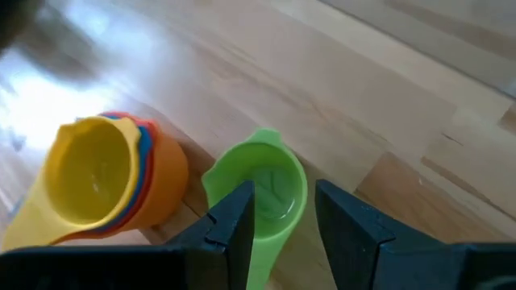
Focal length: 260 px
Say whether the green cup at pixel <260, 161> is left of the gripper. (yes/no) yes
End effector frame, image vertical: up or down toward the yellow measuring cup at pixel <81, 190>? Go down.
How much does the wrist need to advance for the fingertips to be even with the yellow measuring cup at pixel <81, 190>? Looks like 65mm.
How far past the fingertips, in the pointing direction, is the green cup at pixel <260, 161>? It's 76mm.
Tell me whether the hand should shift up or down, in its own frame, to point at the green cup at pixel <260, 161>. It's down.
